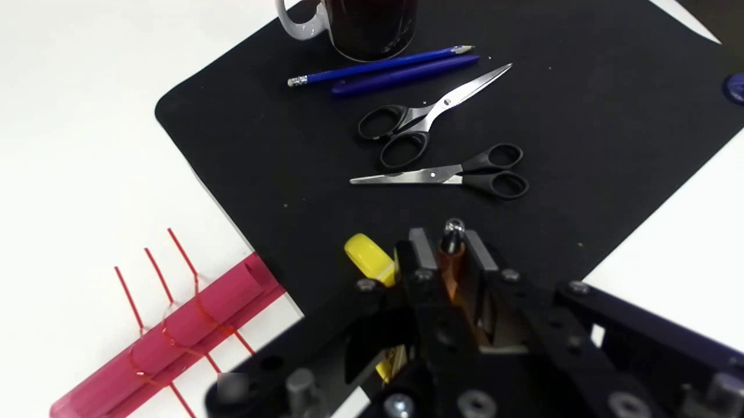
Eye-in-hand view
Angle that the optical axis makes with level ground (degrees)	72 degrees
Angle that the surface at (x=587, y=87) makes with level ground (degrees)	0 degrees
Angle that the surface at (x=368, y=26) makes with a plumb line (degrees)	0 degrees
